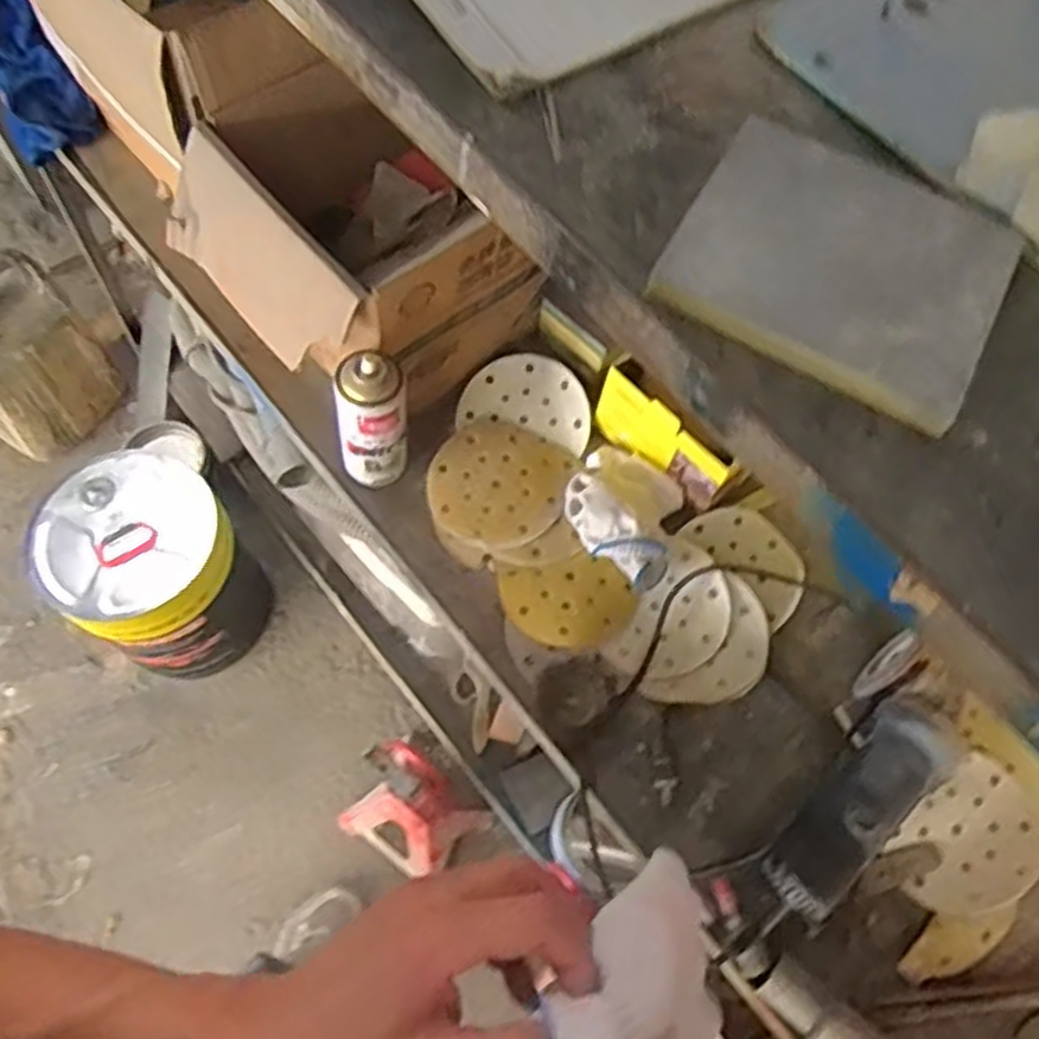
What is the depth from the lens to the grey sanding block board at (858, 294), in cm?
33.5
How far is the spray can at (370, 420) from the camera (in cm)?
84.5
